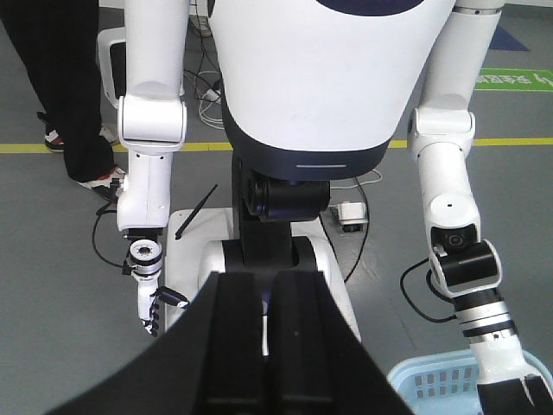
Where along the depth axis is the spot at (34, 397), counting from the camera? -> about 105.4 centimeters
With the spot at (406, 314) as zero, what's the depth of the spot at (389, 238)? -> about 22.7 centimeters
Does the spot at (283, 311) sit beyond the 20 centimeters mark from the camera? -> no
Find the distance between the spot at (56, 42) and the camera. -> about 120.5 centimeters
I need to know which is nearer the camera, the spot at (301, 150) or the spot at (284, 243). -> the spot at (301, 150)
